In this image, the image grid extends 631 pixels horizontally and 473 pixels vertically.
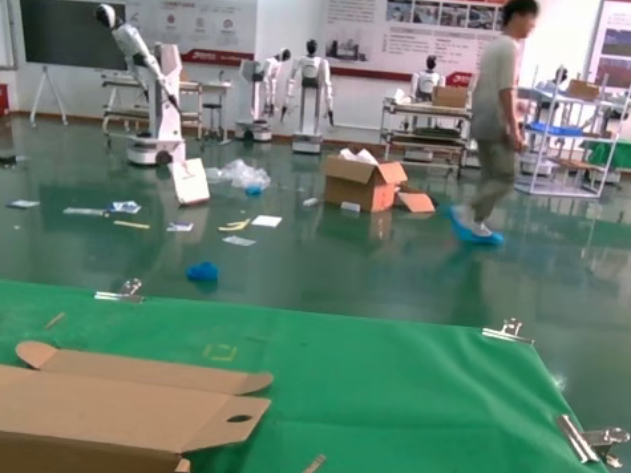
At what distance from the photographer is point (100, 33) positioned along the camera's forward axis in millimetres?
6504

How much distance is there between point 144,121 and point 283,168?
199.1 centimetres

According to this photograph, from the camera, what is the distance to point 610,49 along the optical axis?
5829 millimetres

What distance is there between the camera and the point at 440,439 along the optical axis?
1.730ft

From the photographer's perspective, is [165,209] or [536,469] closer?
[536,469]

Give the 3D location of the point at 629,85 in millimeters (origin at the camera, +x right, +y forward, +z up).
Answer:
(3621, 5860, 1746)

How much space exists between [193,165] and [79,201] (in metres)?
0.89

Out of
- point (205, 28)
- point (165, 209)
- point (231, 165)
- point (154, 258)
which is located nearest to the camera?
point (154, 258)

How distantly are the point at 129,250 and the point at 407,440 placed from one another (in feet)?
9.41

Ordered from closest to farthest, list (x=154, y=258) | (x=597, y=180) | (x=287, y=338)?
1. (x=287, y=338)
2. (x=154, y=258)
3. (x=597, y=180)

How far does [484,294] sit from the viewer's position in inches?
119.30

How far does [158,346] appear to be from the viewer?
2.246 feet

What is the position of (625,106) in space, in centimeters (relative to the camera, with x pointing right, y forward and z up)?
(323.2, 529.2, 135.6)

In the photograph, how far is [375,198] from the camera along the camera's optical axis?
171.56 inches

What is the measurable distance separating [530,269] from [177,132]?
375.6 cm

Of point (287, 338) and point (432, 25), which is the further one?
point (432, 25)

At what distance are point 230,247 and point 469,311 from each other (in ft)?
5.01

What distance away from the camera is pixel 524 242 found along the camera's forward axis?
4039 mm

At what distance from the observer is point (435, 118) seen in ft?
20.27

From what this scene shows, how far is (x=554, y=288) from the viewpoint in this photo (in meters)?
3.17

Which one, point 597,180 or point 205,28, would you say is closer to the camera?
point 597,180

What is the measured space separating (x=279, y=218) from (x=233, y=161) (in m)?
1.90

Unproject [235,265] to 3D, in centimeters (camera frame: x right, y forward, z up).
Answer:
(-46.3, 308.3, -17.0)
